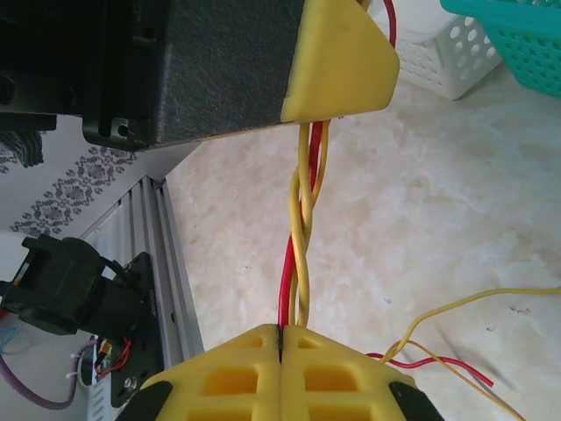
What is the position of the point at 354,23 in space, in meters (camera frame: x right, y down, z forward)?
(0.018, -0.046, 0.082)

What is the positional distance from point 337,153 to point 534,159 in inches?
7.24

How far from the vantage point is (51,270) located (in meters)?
0.33

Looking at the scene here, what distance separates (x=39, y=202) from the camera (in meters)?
0.62

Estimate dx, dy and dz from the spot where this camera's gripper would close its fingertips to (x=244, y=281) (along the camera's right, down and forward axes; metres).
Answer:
(-0.038, 0.035, 0.269)

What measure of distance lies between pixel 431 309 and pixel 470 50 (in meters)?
0.22

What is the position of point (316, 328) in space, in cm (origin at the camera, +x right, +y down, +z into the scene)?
(3.0, 9.5, 28.6)

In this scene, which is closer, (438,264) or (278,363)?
(278,363)

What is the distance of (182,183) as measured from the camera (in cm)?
55.8

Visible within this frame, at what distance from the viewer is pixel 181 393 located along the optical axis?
0.06m

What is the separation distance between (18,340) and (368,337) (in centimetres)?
54.0

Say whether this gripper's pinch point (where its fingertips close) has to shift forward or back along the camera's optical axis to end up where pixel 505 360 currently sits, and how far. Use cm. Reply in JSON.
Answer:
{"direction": "forward", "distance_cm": 11.1}

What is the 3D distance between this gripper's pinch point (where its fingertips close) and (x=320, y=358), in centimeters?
2.2

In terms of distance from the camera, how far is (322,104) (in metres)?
0.09

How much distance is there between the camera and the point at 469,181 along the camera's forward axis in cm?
27.8

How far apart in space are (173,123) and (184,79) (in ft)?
0.04

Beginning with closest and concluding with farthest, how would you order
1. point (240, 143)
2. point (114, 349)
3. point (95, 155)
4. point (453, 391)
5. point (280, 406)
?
point (280, 406) → point (453, 391) → point (114, 349) → point (240, 143) → point (95, 155)

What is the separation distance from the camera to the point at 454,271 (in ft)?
0.81

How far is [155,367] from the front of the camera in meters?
0.35

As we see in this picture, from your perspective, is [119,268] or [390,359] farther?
[119,268]

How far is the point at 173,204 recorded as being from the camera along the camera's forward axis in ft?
1.77

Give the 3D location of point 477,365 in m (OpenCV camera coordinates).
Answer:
(0.121, 0.093, 0.210)

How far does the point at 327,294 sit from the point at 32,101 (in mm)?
256

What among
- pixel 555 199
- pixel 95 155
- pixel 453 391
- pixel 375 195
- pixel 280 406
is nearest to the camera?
pixel 280 406

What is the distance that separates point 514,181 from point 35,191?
70.0 cm

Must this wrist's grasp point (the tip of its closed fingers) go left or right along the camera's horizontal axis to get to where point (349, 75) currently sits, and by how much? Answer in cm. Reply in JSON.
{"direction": "right", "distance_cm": 1.7}

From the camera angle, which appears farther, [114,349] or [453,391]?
[114,349]
